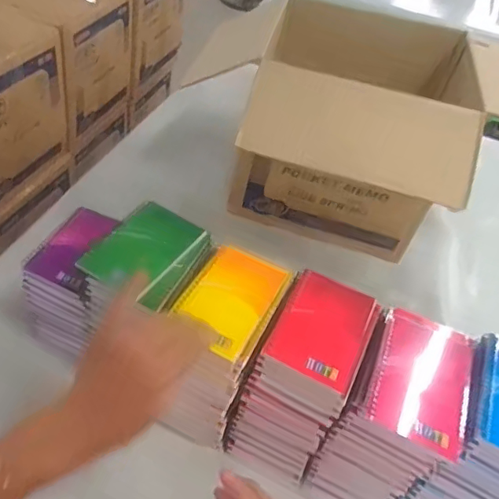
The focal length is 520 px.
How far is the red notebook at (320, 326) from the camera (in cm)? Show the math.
Endpoints: (344, 284), (300, 375)
Real size: about 10.2 cm
Apparent size = sqrt((344 - 300)^2 + (375 - 284)^2) = 101 px
Depth = focal length * real size / apparent size = 520 * 10.2 / 101 = 52.5 cm
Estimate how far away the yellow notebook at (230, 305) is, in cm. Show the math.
Endpoints: (263, 259), (211, 350)
Real size: about 11.0 cm
Apparent size = sqrt((263 - 211)^2 + (350 - 259)^2) = 105 px
Depth = focal length * real size / apparent size = 520 * 11.0 / 105 = 54.5 cm
